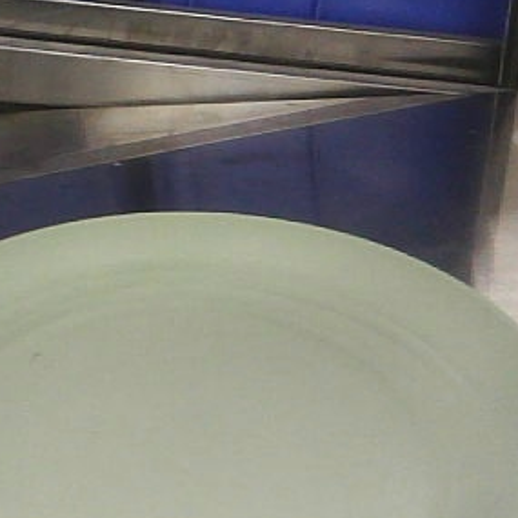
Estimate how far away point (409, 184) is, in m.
0.757
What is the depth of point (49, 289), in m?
0.366
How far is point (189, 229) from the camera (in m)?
0.381
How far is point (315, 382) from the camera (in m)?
0.312
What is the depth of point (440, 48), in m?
0.693
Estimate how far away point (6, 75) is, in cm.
61.6
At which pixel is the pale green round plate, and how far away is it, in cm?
(139, 435), 28.6 cm
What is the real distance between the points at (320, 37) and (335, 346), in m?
0.390
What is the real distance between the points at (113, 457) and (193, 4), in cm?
47.5
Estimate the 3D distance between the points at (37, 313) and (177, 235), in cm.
6.9
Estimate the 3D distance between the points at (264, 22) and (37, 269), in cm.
37.9
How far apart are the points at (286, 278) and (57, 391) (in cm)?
11.0
